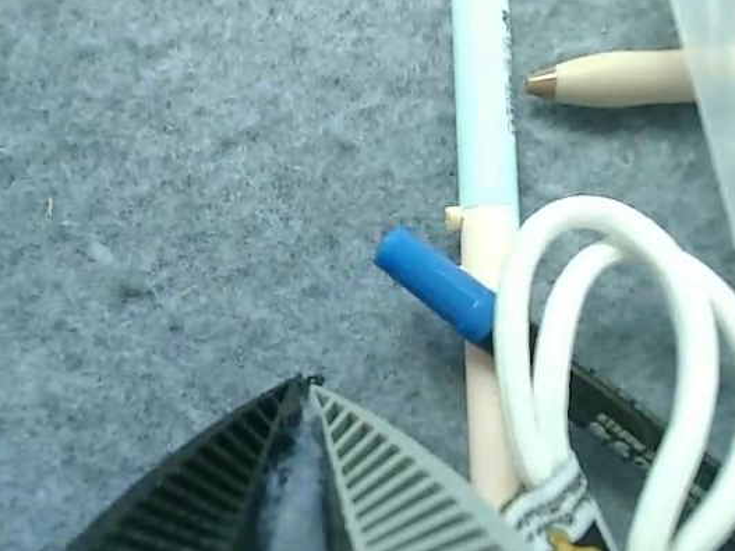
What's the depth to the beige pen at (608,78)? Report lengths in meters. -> Around 0.132 m.
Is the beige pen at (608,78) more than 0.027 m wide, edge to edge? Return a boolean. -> False
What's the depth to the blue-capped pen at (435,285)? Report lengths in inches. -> Around 4.7 in.
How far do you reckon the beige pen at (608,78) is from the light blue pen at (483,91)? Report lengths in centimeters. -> Around 2.7 cm.
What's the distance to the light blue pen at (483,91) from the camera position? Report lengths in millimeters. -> Around 130 mm.
